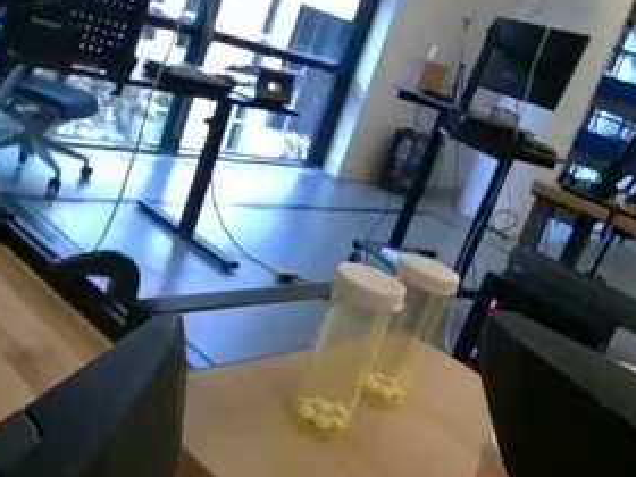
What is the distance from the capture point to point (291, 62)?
4887 mm

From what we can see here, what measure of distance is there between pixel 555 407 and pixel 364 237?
14.228 ft

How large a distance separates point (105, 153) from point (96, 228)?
918 mm

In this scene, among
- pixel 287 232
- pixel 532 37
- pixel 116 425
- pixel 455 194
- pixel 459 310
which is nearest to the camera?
pixel 116 425

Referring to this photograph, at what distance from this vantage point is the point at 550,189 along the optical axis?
3070 mm

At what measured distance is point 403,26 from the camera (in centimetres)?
505.1

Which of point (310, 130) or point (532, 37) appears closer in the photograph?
point (532, 37)

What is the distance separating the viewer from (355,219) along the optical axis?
4.76 metres

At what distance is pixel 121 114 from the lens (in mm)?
3939

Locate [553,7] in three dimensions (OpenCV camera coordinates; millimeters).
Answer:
(1669, -1647, 5284)

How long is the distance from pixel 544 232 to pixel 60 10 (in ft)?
7.22

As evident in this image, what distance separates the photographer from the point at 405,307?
0.32 metres

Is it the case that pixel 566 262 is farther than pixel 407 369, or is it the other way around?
pixel 566 262

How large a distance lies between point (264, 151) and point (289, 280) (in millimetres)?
1878

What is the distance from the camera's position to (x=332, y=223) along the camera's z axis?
4.46 metres

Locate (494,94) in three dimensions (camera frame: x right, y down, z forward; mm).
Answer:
(814, -673, 3455)

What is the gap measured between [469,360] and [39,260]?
2361mm

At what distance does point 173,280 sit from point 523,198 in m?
1.83

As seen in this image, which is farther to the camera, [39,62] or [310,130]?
[310,130]

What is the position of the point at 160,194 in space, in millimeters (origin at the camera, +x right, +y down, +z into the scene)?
(-835, -236, 3847)

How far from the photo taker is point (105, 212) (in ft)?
11.19

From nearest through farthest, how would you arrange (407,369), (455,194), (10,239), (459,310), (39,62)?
(407,369), (10,239), (39,62), (459,310), (455,194)

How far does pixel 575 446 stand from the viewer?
82 millimetres
